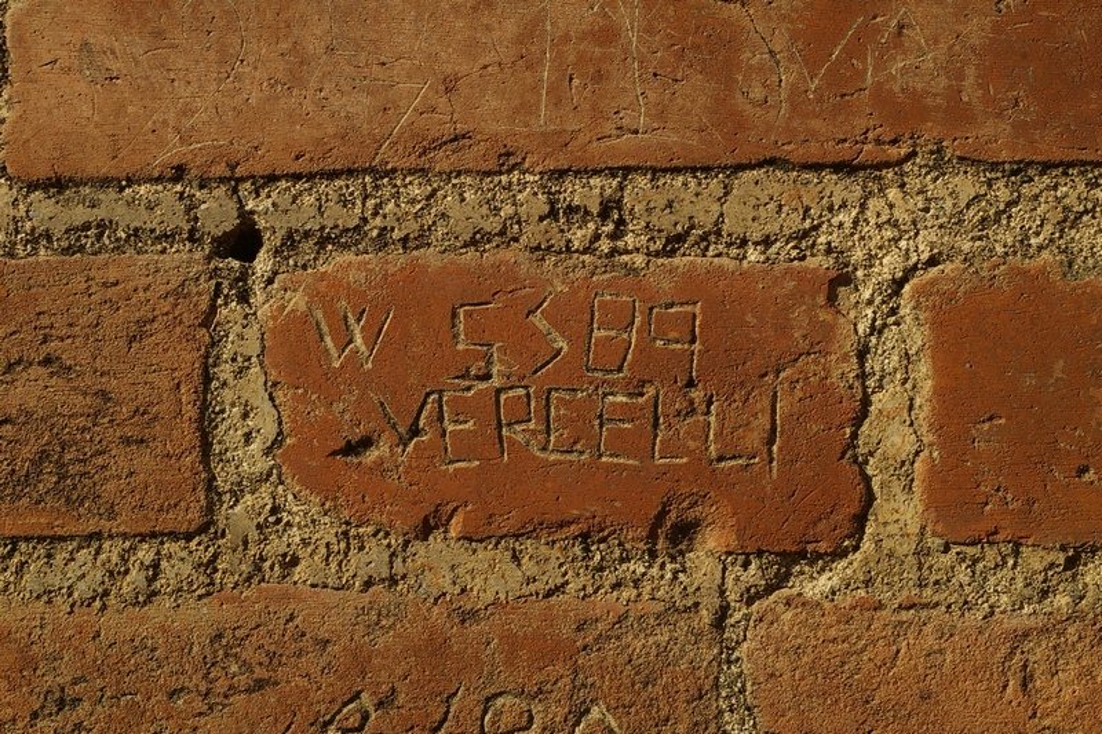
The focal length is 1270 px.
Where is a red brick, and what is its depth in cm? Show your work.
Pixel: (572, 398)
Edge pixels: (270, 373), (853, 419)
Span in pixels = √((853 − 270)² + (419 − 373)²) = 585 px
Real span ≈ 12.0 cm
Depth = focal length × real span ÷ span in pixels = 1270 × 12.0 ÷ 585 = 26.1 cm
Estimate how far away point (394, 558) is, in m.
0.262
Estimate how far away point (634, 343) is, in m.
0.260
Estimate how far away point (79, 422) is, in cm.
26.4
